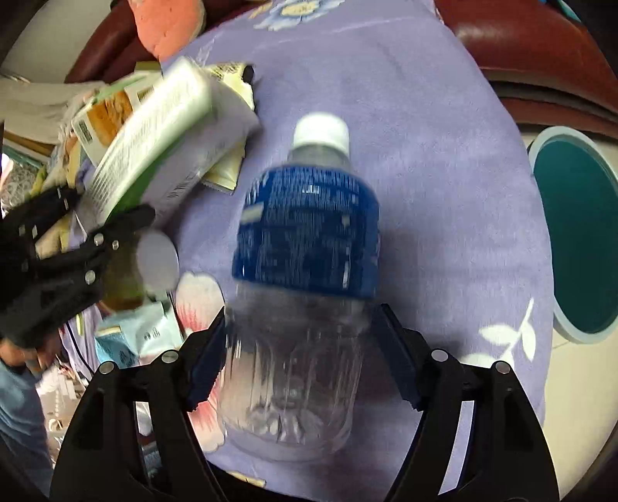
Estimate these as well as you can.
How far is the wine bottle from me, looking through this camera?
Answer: not found
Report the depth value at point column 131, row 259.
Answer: roughly 5.9 inches
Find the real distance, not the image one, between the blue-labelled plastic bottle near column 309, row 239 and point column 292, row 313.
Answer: roughly 1.1 inches
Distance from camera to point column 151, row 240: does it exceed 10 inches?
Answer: no
